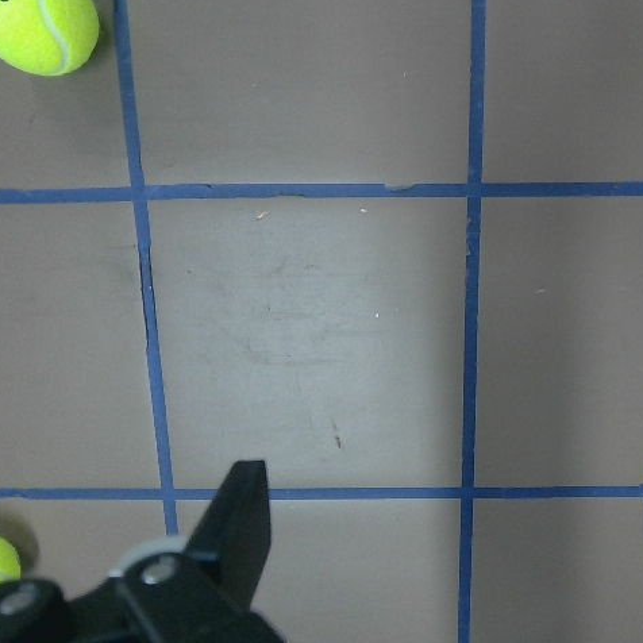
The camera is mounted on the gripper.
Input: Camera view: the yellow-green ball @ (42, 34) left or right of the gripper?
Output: left
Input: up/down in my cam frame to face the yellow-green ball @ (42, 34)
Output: up
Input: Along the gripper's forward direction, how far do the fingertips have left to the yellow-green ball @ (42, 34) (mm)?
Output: 249 millimeters
